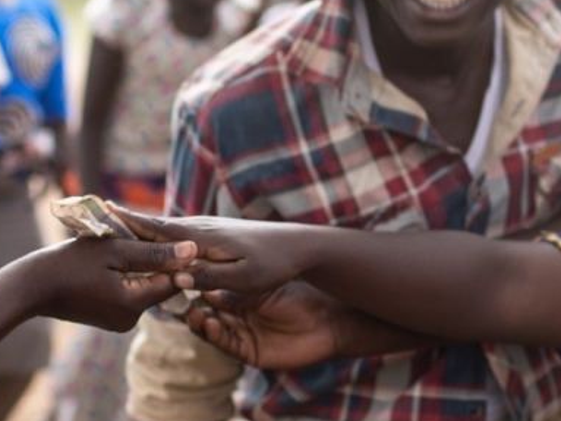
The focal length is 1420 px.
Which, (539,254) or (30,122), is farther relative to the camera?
(30,122)

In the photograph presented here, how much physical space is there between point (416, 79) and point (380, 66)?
66 mm

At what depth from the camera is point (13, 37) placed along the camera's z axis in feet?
16.4

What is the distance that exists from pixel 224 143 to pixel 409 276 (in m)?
0.32

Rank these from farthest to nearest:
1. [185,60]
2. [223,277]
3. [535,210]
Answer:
[185,60] > [535,210] > [223,277]

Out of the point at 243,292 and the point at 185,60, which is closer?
the point at 243,292

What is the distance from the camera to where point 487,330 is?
197 cm

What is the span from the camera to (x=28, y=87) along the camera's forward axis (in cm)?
496

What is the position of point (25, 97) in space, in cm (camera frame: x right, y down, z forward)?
(-87, -39, 488)

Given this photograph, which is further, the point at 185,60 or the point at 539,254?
the point at 185,60

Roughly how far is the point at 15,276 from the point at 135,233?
21 centimetres

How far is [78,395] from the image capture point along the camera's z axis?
456 cm

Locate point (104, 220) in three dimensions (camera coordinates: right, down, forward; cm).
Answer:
(-22, 1, 175)

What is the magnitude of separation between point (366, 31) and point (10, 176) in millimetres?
2855

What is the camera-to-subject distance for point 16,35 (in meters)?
5.01

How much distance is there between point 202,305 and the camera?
1.97 meters

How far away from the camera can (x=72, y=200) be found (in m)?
1.76

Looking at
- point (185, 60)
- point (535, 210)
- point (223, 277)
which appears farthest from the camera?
point (185, 60)

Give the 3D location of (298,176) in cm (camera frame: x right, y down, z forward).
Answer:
(2, -5, 201)

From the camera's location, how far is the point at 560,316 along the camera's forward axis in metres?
1.98

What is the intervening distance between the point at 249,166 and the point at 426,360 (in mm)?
394

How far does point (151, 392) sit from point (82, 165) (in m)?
2.82

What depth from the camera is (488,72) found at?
7.21 ft
